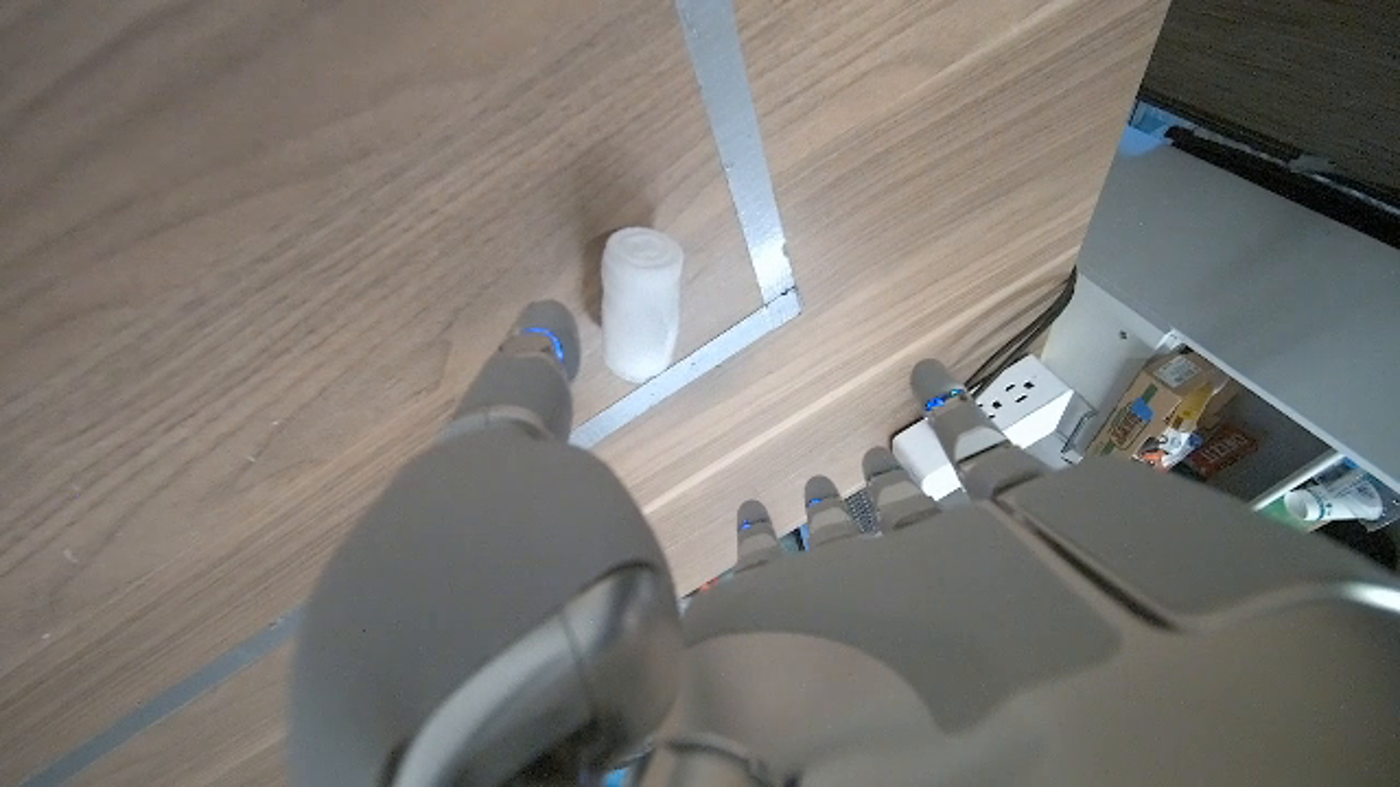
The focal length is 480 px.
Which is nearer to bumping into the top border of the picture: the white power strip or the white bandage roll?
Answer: the white bandage roll
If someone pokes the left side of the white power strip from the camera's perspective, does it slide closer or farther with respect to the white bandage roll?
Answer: farther
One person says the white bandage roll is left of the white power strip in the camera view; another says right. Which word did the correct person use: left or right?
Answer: left
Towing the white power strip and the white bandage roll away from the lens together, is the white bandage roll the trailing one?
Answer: yes
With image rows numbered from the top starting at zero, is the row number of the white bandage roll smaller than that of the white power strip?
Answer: yes
